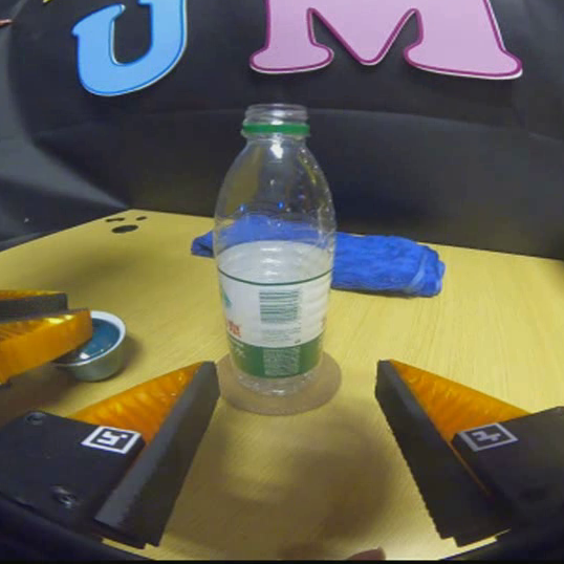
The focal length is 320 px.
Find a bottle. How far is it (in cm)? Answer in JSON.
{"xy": [273, 212], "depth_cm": 15.1}
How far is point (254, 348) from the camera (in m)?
0.187
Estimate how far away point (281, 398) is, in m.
0.206
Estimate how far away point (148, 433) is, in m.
0.078
